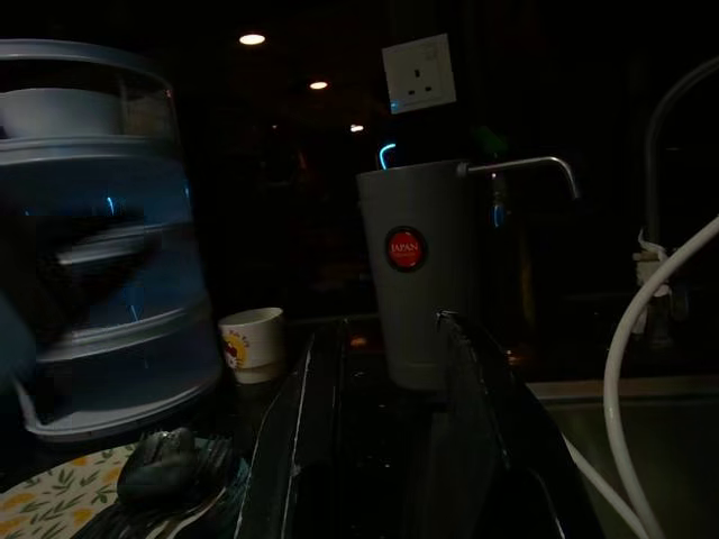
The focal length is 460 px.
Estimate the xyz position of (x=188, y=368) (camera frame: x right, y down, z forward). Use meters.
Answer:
(-0.206, 0.142, 0.554)

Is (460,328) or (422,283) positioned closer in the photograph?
(460,328)

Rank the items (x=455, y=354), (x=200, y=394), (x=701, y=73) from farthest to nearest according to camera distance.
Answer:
1. (x=200, y=394)
2. (x=701, y=73)
3. (x=455, y=354)

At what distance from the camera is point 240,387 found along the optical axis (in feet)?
1.94

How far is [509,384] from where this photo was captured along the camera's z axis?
0.255 ft

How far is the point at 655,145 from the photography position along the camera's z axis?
1.458 feet

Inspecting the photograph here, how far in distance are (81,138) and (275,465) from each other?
1.665ft

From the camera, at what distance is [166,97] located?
0.58 m

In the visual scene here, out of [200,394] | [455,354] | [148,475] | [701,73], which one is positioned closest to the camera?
[455,354]

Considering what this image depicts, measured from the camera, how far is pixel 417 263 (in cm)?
45.4

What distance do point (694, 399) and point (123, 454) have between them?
50.7 cm

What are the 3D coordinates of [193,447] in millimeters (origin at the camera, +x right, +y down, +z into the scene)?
(-117, 140, 323)

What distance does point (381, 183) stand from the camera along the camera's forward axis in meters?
0.46

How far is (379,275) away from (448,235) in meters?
0.09

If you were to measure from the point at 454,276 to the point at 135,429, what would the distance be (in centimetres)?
38.2

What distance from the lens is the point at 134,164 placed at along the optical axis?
51.5cm

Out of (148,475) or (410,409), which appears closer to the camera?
(148,475)

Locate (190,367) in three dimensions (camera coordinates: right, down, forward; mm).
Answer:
(-204, 142, 557)

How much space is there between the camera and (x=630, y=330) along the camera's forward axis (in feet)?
0.88

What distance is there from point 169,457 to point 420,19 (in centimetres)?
53.2

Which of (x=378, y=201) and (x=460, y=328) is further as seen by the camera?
(x=378, y=201)

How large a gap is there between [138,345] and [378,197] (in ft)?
1.03

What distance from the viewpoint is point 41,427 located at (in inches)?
17.98
